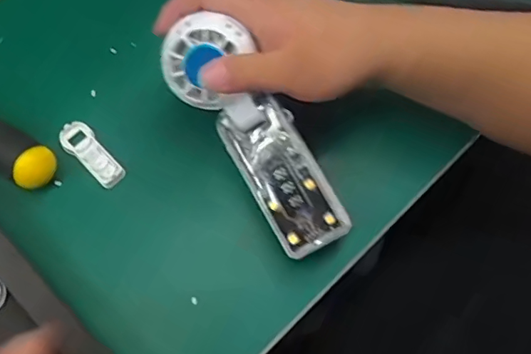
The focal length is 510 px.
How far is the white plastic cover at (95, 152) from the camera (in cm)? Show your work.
Opposite edges: (64, 125), (120, 181)
True size ≈ 5.8 cm
Apparent size = √((120 − 64)² + (181 − 125)²) = 79 px
Depth = focal length × true size ÷ apparent size = 510 × 5.8 ÷ 79 = 37.4 cm
